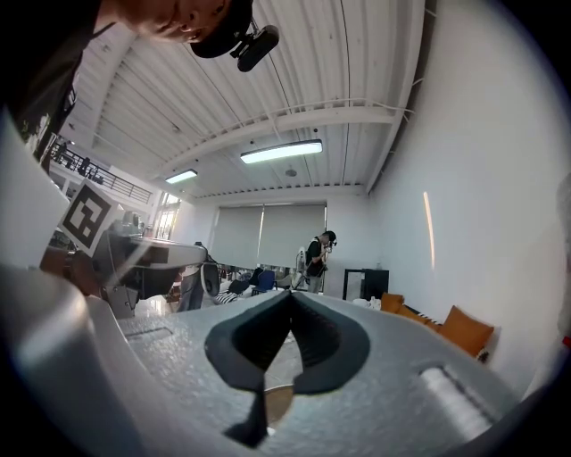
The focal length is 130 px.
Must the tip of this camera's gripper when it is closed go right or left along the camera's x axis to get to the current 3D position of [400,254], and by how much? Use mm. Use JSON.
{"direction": "right", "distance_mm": 1621}

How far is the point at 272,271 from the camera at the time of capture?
3346 millimetres

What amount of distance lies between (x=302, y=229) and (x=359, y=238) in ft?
4.726

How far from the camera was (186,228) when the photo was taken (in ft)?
14.814

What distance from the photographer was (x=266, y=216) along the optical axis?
12.938ft

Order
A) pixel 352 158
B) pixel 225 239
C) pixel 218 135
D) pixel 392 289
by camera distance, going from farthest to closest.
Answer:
pixel 225 239 > pixel 352 158 > pixel 218 135 > pixel 392 289

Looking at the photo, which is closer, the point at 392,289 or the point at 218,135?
the point at 392,289

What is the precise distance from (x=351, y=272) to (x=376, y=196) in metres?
1.810

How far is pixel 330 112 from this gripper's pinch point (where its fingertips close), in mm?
1988

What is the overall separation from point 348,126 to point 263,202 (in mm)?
2863

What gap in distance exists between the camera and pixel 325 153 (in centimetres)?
224.9

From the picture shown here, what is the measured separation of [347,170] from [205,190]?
4273mm

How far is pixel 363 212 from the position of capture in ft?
9.735

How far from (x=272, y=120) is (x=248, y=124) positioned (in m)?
0.525

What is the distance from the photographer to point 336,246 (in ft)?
9.776

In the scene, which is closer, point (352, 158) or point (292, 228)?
point (352, 158)

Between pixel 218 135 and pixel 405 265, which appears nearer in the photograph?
pixel 405 265

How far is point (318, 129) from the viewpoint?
69.13 inches

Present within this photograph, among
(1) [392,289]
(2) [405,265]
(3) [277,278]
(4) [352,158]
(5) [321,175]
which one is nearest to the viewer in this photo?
(2) [405,265]

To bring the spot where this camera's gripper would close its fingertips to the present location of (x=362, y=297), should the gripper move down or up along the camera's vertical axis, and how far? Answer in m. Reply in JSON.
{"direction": "down", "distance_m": 1.157}

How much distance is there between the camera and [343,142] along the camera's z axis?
1926 millimetres

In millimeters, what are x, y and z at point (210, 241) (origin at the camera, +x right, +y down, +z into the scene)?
(-2641, 586, 4150)

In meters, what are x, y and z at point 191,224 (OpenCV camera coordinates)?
(-3.708, 0.014, 4.495)

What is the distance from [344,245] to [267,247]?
204.8 cm

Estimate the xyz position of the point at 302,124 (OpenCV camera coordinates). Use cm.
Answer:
(17.6, -127.3, 148.0)

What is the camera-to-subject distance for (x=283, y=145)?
169.1 cm

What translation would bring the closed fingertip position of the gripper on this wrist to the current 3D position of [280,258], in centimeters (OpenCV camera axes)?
(-19.5, 86.6, 341.4)
